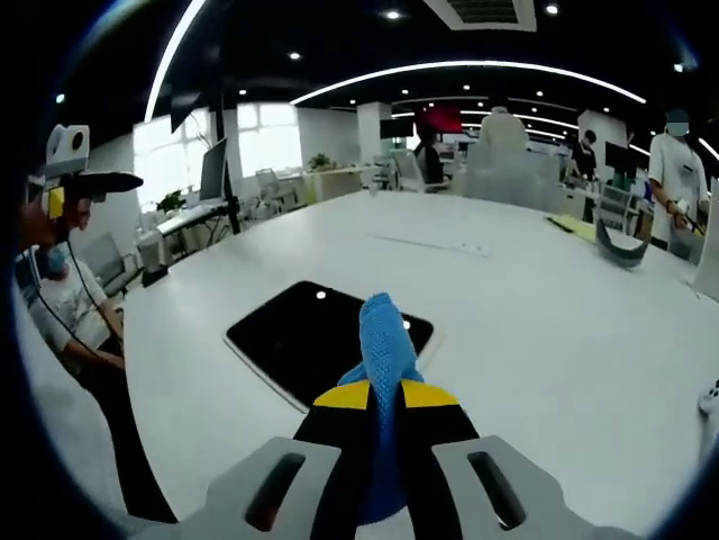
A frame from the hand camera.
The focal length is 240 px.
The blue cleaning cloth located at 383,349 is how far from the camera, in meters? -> Roughly 0.116 meters.
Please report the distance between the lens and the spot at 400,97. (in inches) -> 196.6 inches.
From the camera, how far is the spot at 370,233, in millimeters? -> Maybe 576 millimeters.
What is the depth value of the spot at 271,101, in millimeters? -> Looks like 3981 millimeters.
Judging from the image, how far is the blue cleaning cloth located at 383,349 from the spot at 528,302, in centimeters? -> Somewhere around 27.6 centimeters.
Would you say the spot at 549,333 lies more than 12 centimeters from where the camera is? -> Yes
